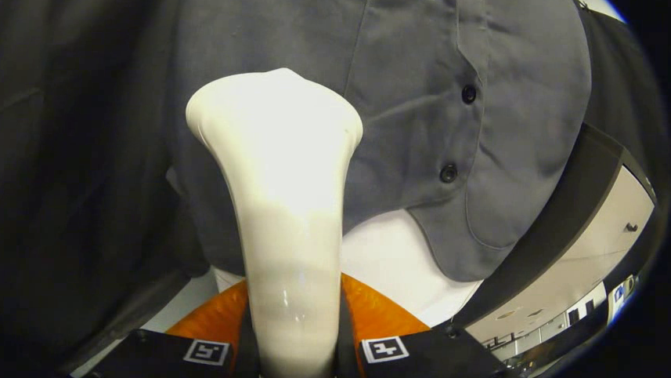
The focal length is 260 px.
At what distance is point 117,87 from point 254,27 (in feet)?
1.914

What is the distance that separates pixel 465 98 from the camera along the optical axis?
0.557 ft

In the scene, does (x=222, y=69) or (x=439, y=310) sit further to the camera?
(x=439, y=310)

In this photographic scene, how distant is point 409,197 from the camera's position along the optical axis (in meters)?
0.212

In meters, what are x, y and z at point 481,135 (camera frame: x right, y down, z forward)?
(0.126, -0.049, 0.190)

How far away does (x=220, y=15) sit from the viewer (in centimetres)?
13.0

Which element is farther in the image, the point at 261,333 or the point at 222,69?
the point at 222,69

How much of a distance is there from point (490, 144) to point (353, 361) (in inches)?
8.30

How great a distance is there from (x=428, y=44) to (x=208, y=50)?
0.538 ft

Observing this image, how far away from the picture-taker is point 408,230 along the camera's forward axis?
0.773ft

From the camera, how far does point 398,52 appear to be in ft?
0.520

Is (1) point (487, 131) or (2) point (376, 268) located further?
(2) point (376, 268)

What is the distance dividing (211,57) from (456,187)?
0.230 m

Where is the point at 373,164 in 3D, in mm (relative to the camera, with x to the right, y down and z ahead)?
(30, -22, 198)

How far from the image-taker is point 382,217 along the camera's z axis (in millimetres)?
228

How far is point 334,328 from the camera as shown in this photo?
0.091 meters

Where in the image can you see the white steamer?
[277, 140]

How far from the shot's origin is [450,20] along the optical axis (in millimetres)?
142
